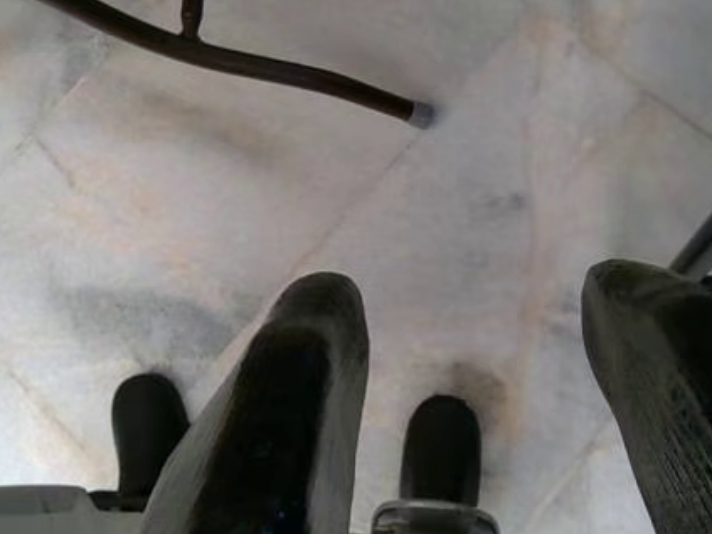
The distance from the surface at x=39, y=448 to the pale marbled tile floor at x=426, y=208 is 45.1 centimeters.
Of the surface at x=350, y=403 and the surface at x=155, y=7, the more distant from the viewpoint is the surface at x=155, y=7.
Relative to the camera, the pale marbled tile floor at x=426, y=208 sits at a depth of 67.1 centimeters.
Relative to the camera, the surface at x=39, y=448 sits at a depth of 71.4 centimeters.
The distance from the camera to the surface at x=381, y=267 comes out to 67.4 centimeters.
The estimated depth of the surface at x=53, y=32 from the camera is 75.1 centimeters.
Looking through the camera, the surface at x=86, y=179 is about 73.1 centimeters away.
